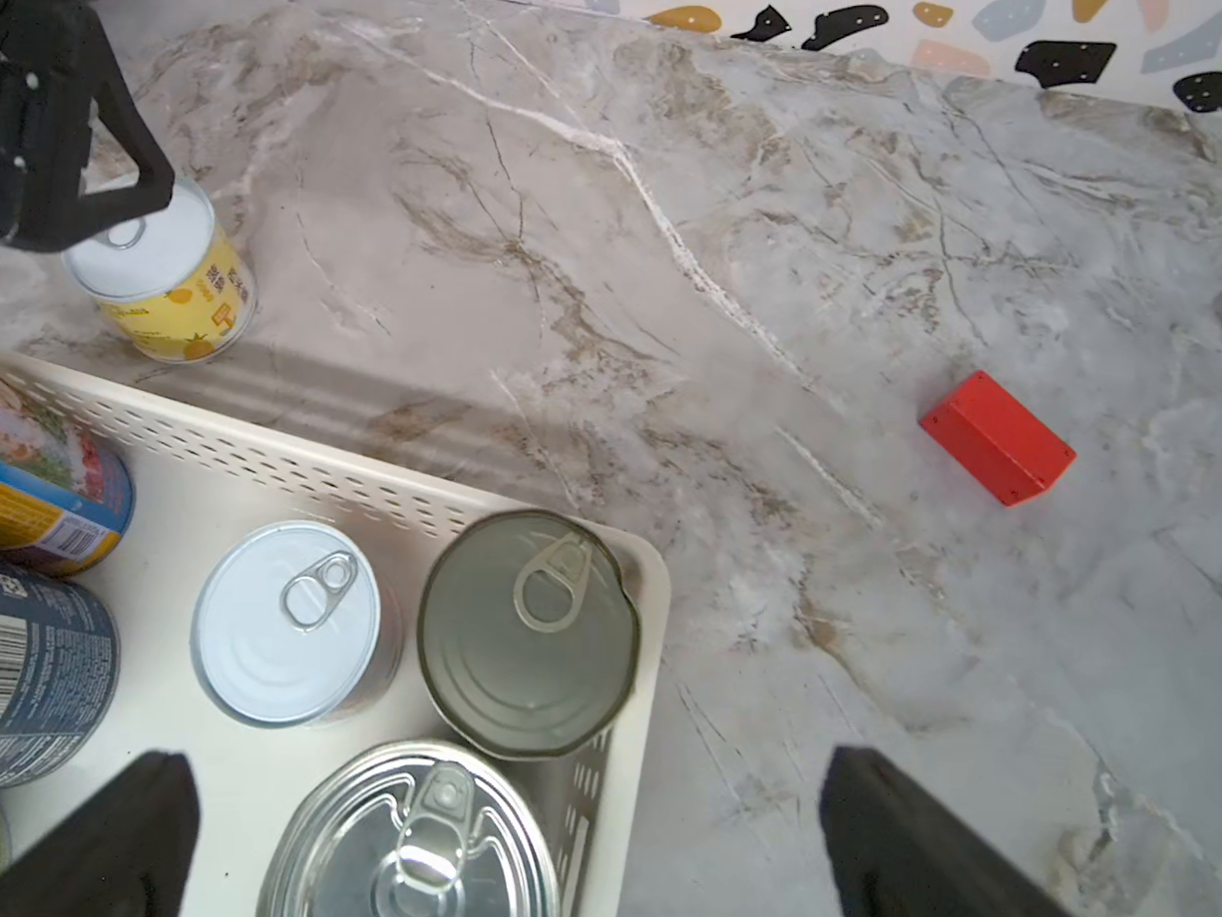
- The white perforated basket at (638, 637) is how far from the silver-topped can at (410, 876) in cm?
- 9.4 cm
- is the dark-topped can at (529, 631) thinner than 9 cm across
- yes
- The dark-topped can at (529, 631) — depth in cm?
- 22.2 cm
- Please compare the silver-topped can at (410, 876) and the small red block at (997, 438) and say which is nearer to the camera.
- the silver-topped can
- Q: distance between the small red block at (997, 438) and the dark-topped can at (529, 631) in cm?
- 26.6 cm
